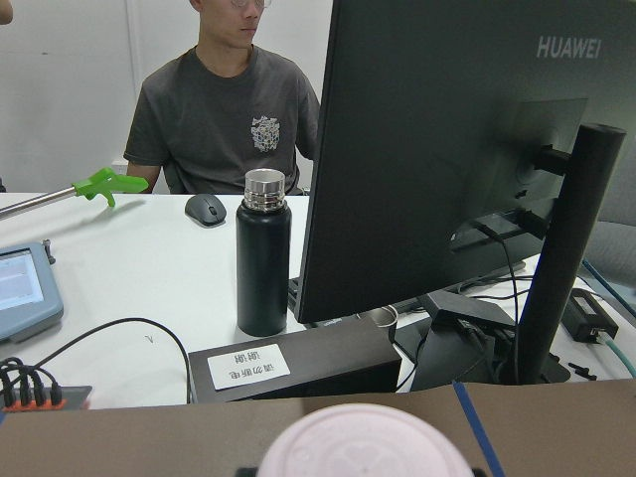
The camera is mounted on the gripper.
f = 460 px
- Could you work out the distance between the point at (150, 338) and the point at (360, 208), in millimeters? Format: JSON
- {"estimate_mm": 376}
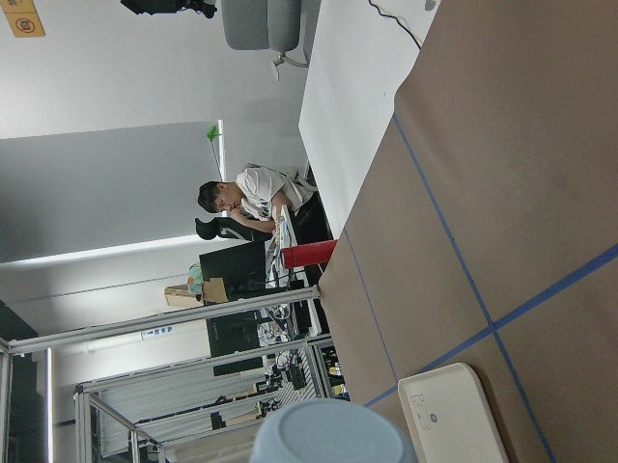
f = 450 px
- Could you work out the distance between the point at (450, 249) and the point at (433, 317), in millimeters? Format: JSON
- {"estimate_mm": 148}
